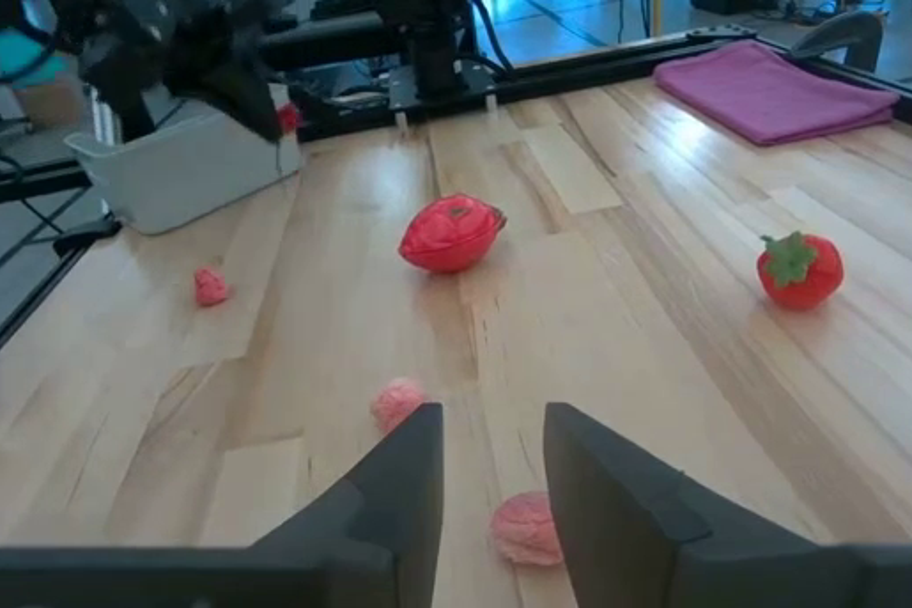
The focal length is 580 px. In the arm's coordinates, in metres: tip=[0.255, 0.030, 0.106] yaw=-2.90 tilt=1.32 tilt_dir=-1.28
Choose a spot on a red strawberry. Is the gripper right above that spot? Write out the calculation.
Red strawberry: pixel (799, 259)
Where the gripper would land: below the image
Offset right in the image ≈ 0.152 m
Offset up in the image ≈ 0.175 m
Image right, in the arm's axes = (cos(yaw), sin(yaw)) = (cos(-2.90), sin(-2.90)) = (-0.971, -0.239)
Image up, in the arm's axes = (-sin(yaw), cos(yaw)) = (0.239, -0.971)
Move = offset right × image right + offset up × image up = 0.152 × (-0.971, -0.239) + 0.175 × (0.239, -0.971) = (-0.106, -0.206) m
New position = tip + move = (0.255, 0.030) + (-0.106, -0.206) = (0.149, -0.176) m
Distance to move = √((-0.106)² + (-0.206)²) = 0.232 m
Lined up (within 0.02 m)? 0.232 ≥ 0.02, so no
